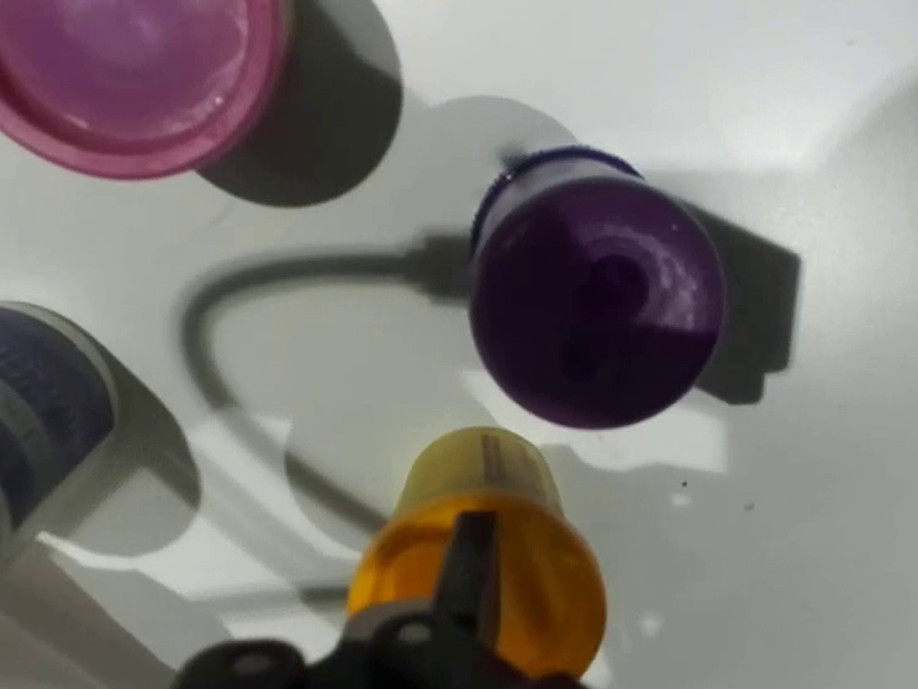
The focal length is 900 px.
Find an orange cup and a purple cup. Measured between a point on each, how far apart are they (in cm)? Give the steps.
Orange cup: at (558, 587), depth ≈ 18.1 cm
Purple cup: at (595, 303), depth ≈ 15.5 cm
Offset in the image plane ≈ 5.4 cm
Depth offset = 18.1 - 15.5 = 2.6 cm
Distance = sqrt(offset in the image plane^2 + depth offset^2) = sqrt(5.4^2 + 2.6^2) = 6.0 cm
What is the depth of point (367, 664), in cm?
11.3
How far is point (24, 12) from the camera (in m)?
0.137
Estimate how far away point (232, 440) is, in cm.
22.1
